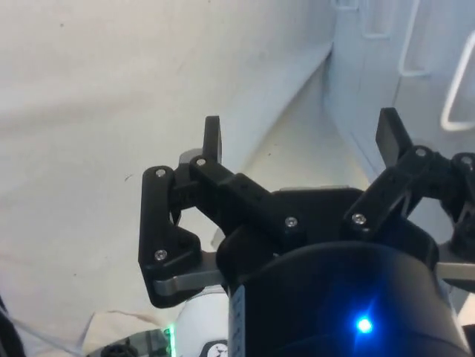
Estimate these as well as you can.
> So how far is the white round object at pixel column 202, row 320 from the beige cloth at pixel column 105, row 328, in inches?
7.6 inches.
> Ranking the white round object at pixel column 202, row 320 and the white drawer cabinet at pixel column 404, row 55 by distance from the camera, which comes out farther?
The white round object.
